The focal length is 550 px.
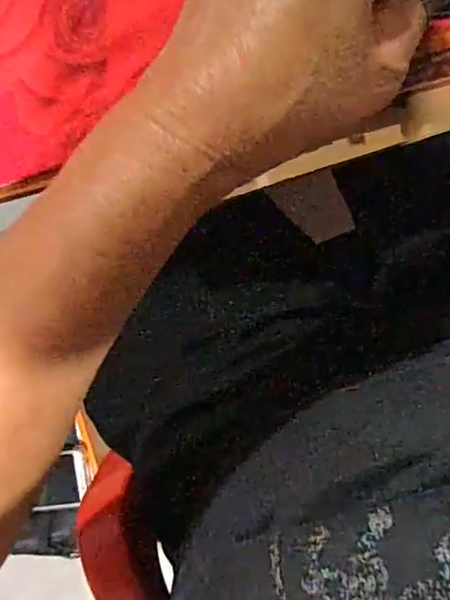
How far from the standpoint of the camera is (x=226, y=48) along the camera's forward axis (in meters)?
0.160

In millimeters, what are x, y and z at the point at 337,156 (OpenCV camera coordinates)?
(65, -84, 316)

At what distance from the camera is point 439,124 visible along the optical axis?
30.8cm

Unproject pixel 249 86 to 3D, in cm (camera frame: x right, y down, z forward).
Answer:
(0.7, -6.3, 15.9)

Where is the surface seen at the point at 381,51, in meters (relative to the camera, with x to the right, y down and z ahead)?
(0.051, -0.081, 0.174)

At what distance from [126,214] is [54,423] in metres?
0.082

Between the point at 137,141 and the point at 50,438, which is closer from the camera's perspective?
the point at 137,141

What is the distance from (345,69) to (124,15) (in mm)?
185

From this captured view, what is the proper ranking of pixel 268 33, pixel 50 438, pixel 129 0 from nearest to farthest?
1. pixel 268 33
2. pixel 50 438
3. pixel 129 0

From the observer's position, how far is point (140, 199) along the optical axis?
16.3 cm

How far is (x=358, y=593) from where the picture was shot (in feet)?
0.642

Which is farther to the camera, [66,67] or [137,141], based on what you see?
[66,67]

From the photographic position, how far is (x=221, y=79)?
6.26 inches

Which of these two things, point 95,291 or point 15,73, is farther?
point 15,73

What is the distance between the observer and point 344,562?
0.205 metres

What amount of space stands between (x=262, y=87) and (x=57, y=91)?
0.189 m

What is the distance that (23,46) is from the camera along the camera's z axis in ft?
0.994

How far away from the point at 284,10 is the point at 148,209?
71 mm

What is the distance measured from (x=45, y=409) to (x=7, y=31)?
0.228 meters

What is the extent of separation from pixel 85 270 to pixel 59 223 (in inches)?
0.63

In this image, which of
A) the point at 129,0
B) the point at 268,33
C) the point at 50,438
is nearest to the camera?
the point at 268,33

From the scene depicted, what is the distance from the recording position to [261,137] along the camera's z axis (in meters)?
0.167

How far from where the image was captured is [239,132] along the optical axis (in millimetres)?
163
